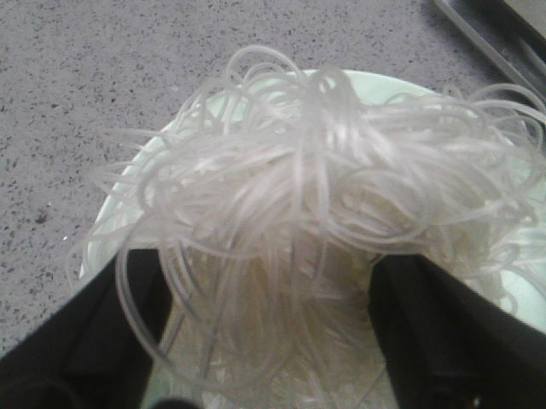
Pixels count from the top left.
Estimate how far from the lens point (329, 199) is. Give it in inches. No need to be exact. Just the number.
4

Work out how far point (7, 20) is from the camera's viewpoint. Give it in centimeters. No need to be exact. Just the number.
26

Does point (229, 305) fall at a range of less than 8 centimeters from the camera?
No

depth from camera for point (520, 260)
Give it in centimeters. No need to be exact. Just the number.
15

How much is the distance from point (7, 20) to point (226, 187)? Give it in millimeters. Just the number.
231

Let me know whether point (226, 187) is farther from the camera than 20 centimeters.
No

